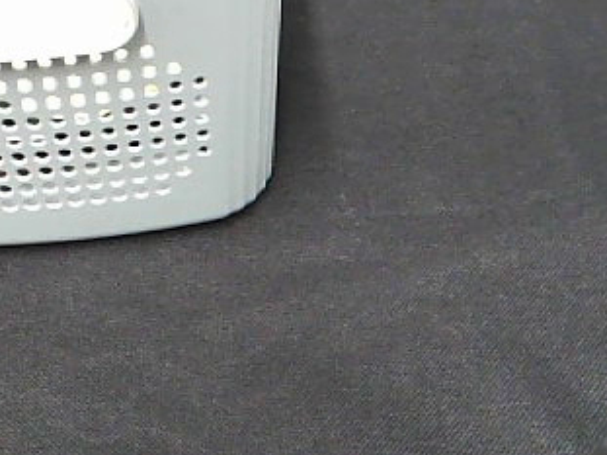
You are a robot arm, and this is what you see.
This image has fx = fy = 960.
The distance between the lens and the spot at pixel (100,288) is 444 millimeters.
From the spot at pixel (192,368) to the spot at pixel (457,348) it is 114 millimeters.
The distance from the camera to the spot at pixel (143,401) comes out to 403 millimeters.
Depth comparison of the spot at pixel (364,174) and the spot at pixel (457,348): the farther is the spot at pixel (364,174).
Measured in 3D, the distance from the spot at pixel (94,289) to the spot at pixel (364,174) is 148 millimeters.
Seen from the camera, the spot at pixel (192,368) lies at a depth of 414 millimeters.
